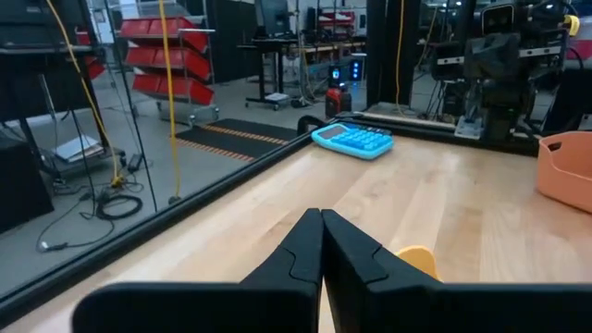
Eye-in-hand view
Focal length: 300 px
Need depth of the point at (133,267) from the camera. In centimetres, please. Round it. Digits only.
32
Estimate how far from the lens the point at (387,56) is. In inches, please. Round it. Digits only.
152
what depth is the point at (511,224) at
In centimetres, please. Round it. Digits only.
39
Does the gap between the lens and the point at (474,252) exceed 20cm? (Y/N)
Y
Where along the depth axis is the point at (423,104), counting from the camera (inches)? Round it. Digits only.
158
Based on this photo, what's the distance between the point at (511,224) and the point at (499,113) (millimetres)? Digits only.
322
